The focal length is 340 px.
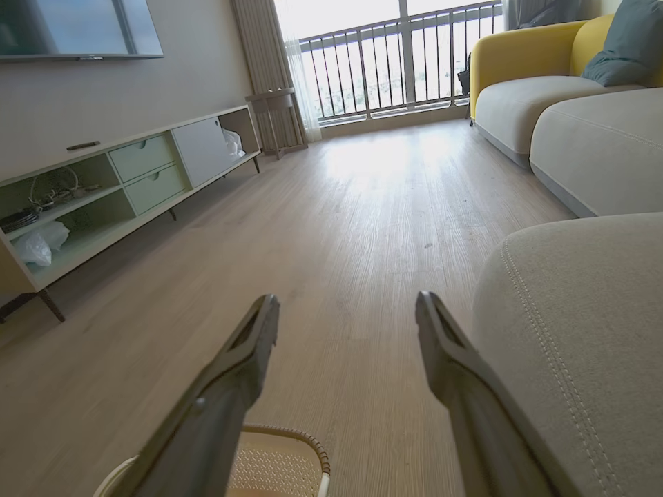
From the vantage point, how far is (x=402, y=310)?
0.90 m

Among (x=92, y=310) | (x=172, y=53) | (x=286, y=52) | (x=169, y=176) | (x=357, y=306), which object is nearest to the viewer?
(x=357, y=306)

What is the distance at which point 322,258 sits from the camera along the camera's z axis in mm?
1244

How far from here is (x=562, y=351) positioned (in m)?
0.30

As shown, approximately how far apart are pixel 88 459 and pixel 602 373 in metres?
0.91

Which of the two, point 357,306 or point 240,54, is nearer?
point 357,306

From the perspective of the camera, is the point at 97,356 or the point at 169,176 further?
the point at 169,176

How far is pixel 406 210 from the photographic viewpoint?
1.48 metres

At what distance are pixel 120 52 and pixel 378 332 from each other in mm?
1991

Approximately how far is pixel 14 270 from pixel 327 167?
1789 mm

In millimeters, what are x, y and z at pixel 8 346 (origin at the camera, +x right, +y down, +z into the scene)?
(-1096, 332, 1168)

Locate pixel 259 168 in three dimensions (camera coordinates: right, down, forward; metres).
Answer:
(-0.579, -0.644, 2.807)

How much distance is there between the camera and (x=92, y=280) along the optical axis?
4.907 feet

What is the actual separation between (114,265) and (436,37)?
124.57 inches

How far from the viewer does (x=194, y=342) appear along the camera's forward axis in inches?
38.38

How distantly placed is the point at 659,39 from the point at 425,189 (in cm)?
104.3

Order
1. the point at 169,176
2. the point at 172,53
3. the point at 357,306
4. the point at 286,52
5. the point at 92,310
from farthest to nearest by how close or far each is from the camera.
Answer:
1. the point at 286,52
2. the point at 172,53
3. the point at 169,176
4. the point at 92,310
5. the point at 357,306

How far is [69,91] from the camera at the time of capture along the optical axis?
1.60m

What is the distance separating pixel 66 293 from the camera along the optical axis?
1436 mm

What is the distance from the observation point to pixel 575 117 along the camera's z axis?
1.06m

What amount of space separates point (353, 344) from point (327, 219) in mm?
828

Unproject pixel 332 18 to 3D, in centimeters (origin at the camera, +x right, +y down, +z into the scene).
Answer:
(1.3, -214.3, 317.5)

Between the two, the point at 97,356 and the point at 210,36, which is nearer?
the point at 97,356
